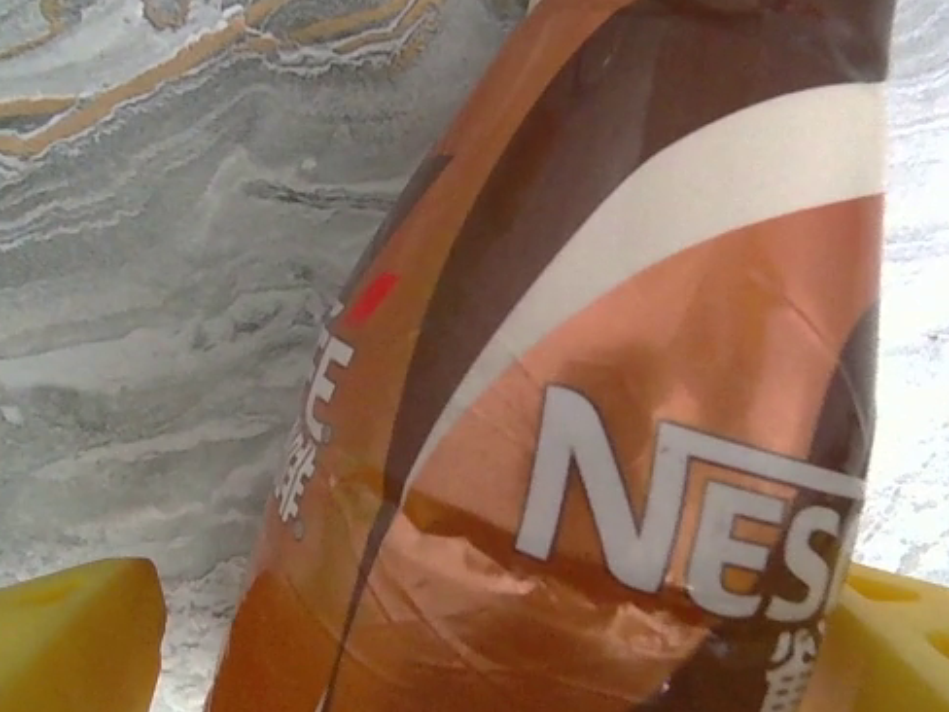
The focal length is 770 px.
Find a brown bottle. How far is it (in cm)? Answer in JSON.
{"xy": [632, 331], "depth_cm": 5.7}
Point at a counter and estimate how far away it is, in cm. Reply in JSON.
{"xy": [49, 234], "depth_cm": 9.9}
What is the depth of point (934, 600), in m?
0.07
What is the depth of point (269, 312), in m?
0.10
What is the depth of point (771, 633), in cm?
5.8
